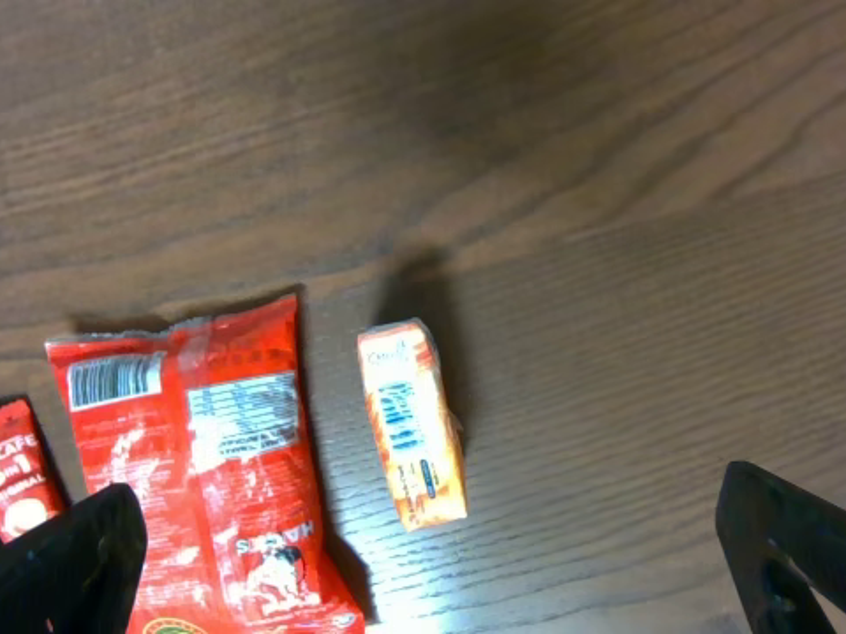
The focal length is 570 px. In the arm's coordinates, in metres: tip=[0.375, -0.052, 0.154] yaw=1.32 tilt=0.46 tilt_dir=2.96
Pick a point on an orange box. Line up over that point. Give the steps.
Orange box: pixel (408, 407)
Spot straight below the gripper: (428, 420)
Gap right in the image ≈ -0.007 m
Gap up in the image ≈ 0.004 m
Image right, in the arm's axes = (cos(yaw), sin(yaw)) = (cos(1.32), sin(1.32)) = (0.248, 0.969)
Image up, in the arm's axes = (-sin(yaw), cos(yaw)) = (-0.969, 0.248)
Move = gap right · image right + gap up · image up = -0.007 · (0.248, 0.969) + 0.004 · (-0.969, 0.248) = (-0.006, -0.006) m
Goal = tip + move = (0.375, -0.052) + (-0.006, -0.006) = (0.369, -0.058) m
Length of the move = √((-0.006)² + (-0.006)²) = 0.008 m
Already lined up (within 0.02 m)? 0.008 < 0.02, so yes
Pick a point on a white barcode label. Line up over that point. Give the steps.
White barcode label: pixel (110, 379)
Spot straight below the gripper: (428, 420)
Gap right in the image ≈ -0.133 m
Gap up in the image ≈ 0.010 m
Image right, in the arm's axes = (cos(yaw), sin(yaw)) = (cos(1.32), sin(1.32)) = (0.248, 0.969)
Image up, in the arm's axes = (-sin(yaw), cos(yaw)) = (-0.969, 0.248)
Move = gap right · image right + gap up · image up = -0.133 · (0.248, 0.969) + 0.010 · (-0.969, 0.248) = (-0.043, -0.126) m
Goal = tip + move = (0.375, -0.052) + (-0.043, -0.126) = (0.332, -0.178) m
Length of the move = √((-0.043)² + (-0.126)²) = 0.133 m
Already lined up (within 0.02 m)? 0.133 ≥ 0.02, so no
